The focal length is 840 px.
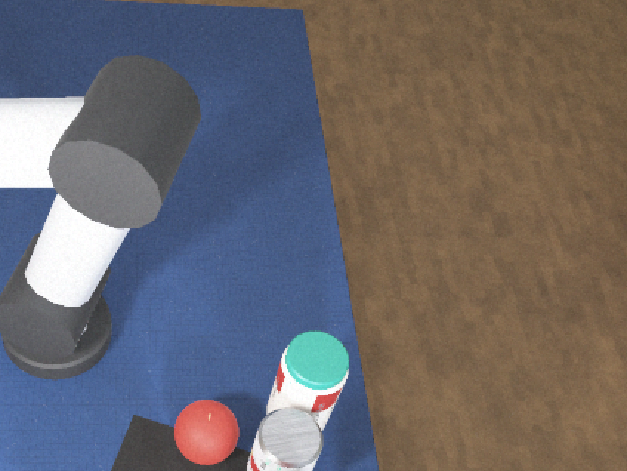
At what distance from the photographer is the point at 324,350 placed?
3.138 ft

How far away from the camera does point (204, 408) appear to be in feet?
3.165

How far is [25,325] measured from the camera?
95.1cm

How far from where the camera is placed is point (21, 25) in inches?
56.31

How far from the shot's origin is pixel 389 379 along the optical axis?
184.5 centimetres

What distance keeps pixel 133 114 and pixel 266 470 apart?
0.430 metres

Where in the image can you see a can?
(284,451)

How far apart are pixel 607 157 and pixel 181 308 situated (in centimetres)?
165.0

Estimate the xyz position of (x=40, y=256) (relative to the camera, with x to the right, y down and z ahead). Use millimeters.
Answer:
(-298, 22, 891)

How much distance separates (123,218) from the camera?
2.503 ft

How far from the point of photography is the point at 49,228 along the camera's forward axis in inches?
33.72

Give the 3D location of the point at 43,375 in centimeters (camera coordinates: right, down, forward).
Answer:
(-33.8, 17.4, 101.1)

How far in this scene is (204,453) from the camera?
0.948 m
